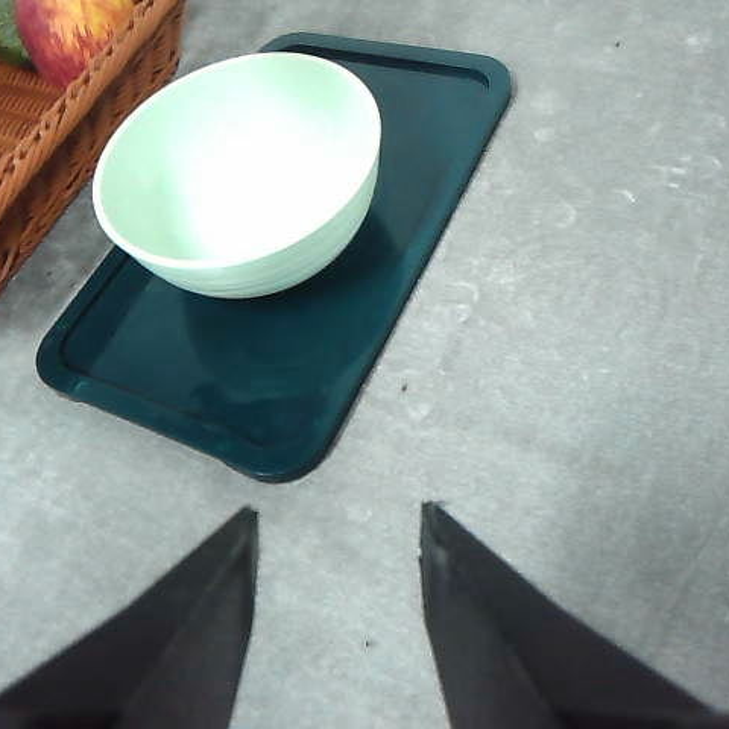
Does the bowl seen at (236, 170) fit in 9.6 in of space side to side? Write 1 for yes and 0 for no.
1
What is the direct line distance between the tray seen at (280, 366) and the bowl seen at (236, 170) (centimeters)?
11.6
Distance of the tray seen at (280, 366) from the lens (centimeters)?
31.8
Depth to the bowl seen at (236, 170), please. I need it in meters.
0.363
